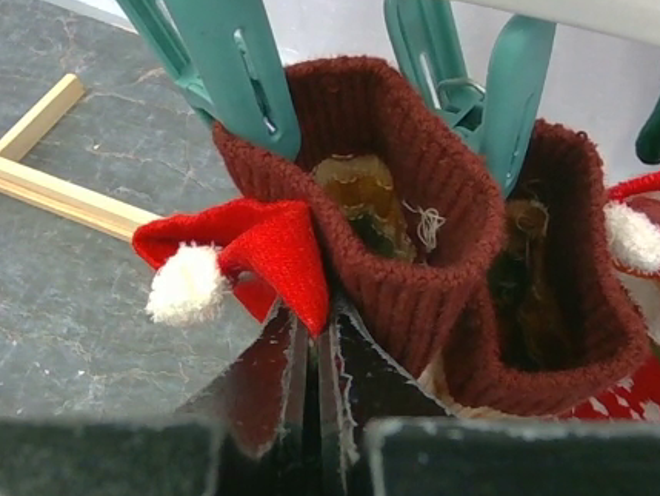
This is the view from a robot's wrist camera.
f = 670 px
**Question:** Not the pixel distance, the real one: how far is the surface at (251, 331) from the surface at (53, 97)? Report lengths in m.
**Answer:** That's roughly 0.33 m.

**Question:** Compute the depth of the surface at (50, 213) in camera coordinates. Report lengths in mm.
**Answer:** Looks like 578 mm.

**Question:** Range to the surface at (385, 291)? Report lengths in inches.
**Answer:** 4 in or so.

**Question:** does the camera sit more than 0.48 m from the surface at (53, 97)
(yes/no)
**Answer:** yes

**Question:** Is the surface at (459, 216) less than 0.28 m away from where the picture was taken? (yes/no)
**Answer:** yes

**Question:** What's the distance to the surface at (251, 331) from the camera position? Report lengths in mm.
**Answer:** It's about 497 mm away.

